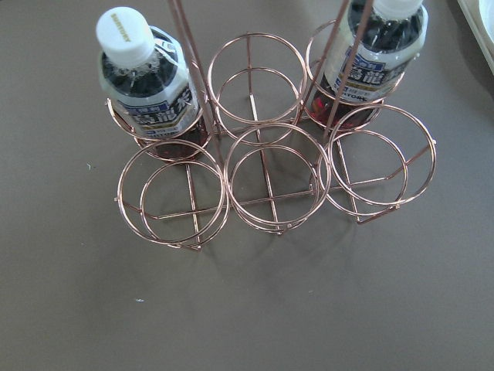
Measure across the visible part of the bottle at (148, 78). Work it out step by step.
Physical size ≈ 5.7 cm
Edges: (106, 92), (187, 67)
Size in pixels = sqrt((187 - 106)^2 + (92 - 67)^2) = 85 px
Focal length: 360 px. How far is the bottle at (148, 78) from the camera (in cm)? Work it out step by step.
Distance = focal length * physical size / size in pixels = 360 * 5.7 / 85 = 24.1 cm
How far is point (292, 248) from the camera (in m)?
0.390
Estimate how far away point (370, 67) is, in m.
0.255
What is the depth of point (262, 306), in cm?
37.7
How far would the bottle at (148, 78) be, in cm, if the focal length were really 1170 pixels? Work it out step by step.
Distance = focal length * physical size / size in pixels = 1170 * 5.7 / 85 = 78.5 cm
